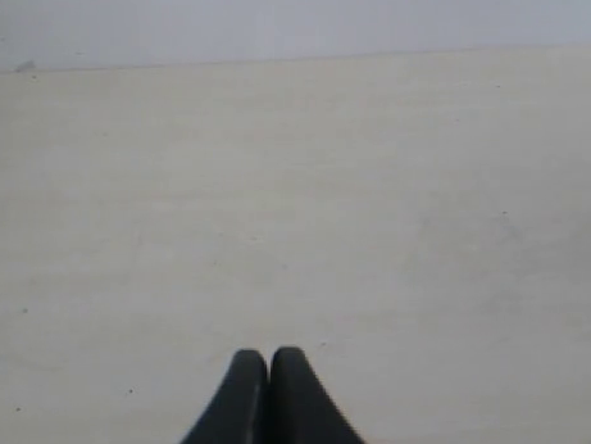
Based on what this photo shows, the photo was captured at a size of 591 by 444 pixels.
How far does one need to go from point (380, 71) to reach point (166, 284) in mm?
384

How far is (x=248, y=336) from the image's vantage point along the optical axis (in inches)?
14.66

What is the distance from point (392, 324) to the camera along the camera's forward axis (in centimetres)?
38.2

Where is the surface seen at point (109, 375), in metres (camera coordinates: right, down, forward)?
(-0.104, 0.085, 0.350)

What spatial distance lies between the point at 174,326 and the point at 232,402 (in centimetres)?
29.4

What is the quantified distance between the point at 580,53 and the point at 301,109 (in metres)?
0.334

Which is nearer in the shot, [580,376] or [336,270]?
[580,376]

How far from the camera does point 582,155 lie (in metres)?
0.539

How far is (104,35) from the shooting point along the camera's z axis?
655 mm

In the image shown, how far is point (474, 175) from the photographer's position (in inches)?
20.25

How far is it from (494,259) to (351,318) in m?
0.113

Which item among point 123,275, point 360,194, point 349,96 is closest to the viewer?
point 123,275

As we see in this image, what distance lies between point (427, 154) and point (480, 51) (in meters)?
0.240

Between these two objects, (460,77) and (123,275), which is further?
(460,77)

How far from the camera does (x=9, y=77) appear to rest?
0.674 meters

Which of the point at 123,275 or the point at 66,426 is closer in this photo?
the point at 66,426

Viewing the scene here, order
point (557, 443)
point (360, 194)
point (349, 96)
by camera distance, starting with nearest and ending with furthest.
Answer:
point (557, 443), point (360, 194), point (349, 96)

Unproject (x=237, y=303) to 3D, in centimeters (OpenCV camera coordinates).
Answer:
(-3.6, 5.1, 39.5)

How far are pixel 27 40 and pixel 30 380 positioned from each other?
43.2cm

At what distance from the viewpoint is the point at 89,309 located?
0.391 m

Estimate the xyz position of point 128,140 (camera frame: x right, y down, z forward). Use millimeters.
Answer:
(-149, -73, 562)

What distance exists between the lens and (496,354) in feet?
1.190

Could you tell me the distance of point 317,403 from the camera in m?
0.094
